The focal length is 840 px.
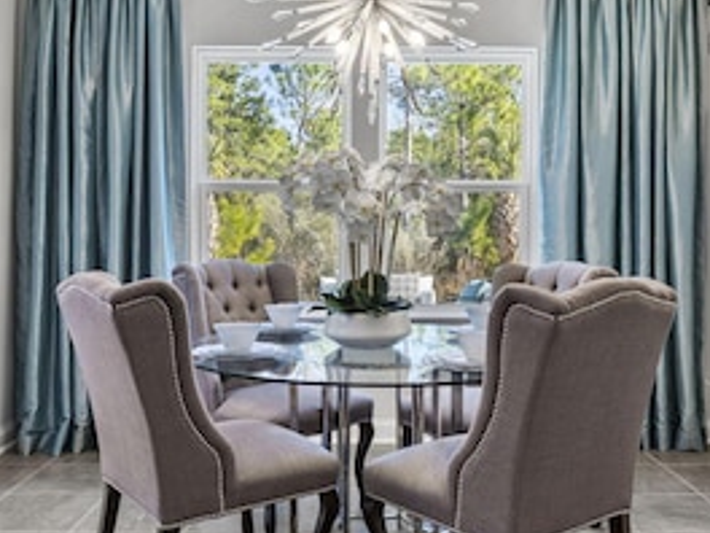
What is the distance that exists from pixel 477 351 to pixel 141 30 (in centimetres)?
272

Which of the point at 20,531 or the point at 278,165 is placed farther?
the point at 278,165

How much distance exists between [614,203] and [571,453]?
8.23 feet

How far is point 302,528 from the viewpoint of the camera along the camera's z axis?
10.3 feet

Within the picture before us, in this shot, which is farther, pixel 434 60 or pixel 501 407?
pixel 434 60

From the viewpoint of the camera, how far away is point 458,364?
2244 millimetres

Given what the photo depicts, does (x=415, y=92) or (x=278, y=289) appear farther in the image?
(x=415, y=92)

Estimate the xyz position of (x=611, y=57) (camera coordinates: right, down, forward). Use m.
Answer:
(1.31, -1.07, 4.25)

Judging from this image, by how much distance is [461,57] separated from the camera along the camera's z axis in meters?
4.41

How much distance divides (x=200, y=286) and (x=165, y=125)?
1238 mm

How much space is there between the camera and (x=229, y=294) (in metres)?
3.61

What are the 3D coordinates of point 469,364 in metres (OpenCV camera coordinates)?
(0.31, 0.26, 2.24)

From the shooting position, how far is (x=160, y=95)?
4265 mm

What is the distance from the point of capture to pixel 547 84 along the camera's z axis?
170 inches

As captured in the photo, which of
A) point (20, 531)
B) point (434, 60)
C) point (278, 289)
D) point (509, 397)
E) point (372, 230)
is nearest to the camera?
point (509, 397)

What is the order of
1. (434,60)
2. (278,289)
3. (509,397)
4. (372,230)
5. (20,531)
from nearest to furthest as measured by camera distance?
1. (509,397)
2. (372,230)
3. (20,531)
4. (278,289)
5. (434,60)

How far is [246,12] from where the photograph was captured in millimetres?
4402

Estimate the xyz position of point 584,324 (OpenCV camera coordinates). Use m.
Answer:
(0.52, 0.13, 1.89)

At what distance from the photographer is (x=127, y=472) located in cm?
235

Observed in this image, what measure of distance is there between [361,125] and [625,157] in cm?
137

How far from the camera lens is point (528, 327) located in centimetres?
186

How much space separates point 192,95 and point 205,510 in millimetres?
2769

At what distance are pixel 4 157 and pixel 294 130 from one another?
148 cm
